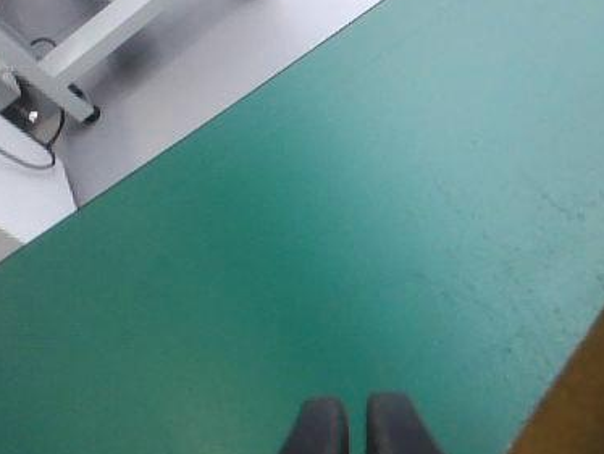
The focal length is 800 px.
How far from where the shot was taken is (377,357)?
514 millimetres

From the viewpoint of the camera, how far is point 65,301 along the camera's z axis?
0.67 meters

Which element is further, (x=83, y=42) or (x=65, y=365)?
(x=83, y=42)

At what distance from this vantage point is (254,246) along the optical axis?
61.0cm

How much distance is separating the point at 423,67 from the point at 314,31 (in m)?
1.14

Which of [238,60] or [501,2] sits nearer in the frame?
[501,2]

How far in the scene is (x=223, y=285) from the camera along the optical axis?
0.60 metres

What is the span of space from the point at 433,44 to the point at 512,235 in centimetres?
19.4

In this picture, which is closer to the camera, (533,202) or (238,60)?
(533,202)

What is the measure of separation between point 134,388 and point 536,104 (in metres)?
0.35

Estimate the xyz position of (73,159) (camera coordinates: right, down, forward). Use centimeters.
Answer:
(-52.3, -15.5, 187.9)

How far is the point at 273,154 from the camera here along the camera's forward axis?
2.133 ft

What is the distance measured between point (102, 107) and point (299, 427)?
75.24 inches

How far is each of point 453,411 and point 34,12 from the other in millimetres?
2223

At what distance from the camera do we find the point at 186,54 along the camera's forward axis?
6.200 feet

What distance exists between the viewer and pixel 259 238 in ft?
2.00

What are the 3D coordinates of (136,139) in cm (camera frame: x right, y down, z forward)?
(-36.7, -19.4, 180.9)

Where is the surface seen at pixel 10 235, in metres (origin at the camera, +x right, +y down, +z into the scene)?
(-0.519, 0.015, 1.468)

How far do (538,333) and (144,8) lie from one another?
155.2 cm

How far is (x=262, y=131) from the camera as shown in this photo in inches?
26.34

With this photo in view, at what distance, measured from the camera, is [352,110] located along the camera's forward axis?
0.64 meters
